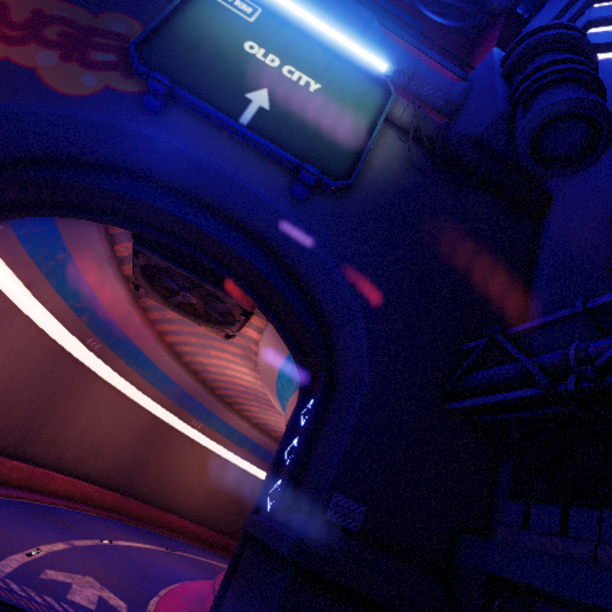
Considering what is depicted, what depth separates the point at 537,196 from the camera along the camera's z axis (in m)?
16.7

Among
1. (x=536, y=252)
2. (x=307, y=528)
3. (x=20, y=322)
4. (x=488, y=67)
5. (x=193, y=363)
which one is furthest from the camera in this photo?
(x=193, y=363)

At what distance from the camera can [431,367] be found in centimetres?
1297

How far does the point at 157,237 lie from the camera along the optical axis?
16.2 meters

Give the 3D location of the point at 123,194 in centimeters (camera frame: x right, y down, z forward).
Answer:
(-612, -374, 1402)

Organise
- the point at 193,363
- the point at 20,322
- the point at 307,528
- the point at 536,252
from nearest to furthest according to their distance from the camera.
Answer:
the point at 307,528, the point at 536,252, the point at 20,322, the point at 193,363

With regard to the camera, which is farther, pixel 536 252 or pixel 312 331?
pixel 536 252

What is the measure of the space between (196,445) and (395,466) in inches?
1319

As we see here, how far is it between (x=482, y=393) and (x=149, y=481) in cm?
3359

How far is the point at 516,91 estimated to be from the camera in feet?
51.5

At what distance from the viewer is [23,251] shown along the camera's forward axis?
17493 mm

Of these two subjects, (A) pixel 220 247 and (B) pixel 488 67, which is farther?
(B) pixel 488 67

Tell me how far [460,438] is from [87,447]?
89.7 ft

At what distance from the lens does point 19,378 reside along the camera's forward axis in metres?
22.4

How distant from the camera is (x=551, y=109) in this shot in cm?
1298

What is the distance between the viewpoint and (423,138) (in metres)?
15.4

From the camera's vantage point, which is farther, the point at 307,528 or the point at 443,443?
the point at 443,443

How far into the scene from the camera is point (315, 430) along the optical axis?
13.8 m

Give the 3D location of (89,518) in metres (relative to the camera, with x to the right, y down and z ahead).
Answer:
(-13.54, 13.19, 26.72)

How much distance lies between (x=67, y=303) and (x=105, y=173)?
446 inches

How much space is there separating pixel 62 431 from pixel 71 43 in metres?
23.8

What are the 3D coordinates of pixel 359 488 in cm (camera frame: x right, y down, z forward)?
(133, 457, 1105)

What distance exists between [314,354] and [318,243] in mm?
4657
